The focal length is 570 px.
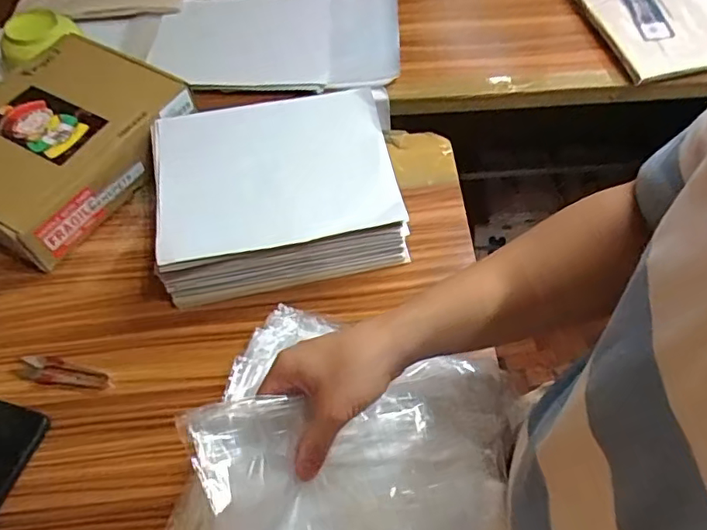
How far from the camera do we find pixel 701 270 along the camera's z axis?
10.09 inches

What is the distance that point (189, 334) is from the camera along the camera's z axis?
60.0 cm

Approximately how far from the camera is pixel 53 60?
0.733 meters

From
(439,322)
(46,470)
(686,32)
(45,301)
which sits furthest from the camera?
(686,32)

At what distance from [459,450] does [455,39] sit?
62.7cm

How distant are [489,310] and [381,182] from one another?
0.810ft

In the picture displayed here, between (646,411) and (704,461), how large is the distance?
0.059 metres

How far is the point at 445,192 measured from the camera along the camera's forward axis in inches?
26.97

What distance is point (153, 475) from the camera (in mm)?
529

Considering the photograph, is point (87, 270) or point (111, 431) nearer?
point (111, 431)

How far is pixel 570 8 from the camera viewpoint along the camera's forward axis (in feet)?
2.846

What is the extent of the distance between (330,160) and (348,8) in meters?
0.393

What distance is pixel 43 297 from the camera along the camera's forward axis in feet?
2.078

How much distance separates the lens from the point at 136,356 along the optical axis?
590mm

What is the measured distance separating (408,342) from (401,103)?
0.458 metres

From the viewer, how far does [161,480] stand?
0.525 m

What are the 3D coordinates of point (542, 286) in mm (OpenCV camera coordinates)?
(144, 16, 425)

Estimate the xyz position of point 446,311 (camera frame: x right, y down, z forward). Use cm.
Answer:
(7.1, 3.6, 42.7)

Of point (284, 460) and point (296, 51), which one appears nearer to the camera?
point (284, 460)

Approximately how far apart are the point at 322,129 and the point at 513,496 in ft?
1.430

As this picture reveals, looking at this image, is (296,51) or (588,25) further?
(296,51)

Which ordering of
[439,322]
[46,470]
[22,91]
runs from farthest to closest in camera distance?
[22,91]
[46,470]
[439,322]

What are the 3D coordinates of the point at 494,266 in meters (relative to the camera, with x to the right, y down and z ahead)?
(0.111, 0.001, 0.439)
